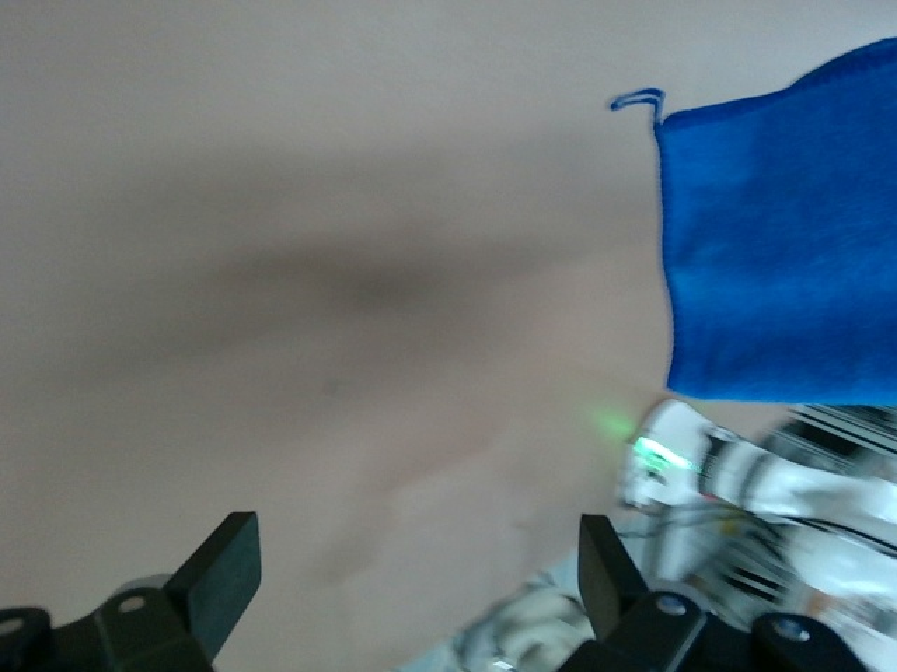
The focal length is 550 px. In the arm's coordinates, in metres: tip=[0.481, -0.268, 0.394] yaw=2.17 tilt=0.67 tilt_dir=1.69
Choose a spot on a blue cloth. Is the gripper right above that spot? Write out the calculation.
Blue cloth: pixel (779, 181)
Going straight down, the gripper lands at: (173, 279)
Error right in the image: about 0.218 m
Error up in the image: about 0.091 m
Image right, in the arm's axes = (cos(yaw), sin(yaw)) = (cos(2.17), sin(2.17)) = (-0.564, 0.826)
Image up, in the arm's axes = (-sin(yaw), cos(yaw)) = (-0.826, -0.564)
Move = error right * image right + error up * image up = 0.218 * (-0.564, 0.826) + 0.091 * (-0.826, -0.564) = (-0.198, 0.129) m
Target = tip + move = (0.481, -0.268) + (-0.198, 0.129) = (0.283, -0.139) m
Distance to move = sqrt((-0.198)^2 + 0.129^2) = 0.236 m
Lined up (within 0.02 m)? 0.236 >= 0.02, so no
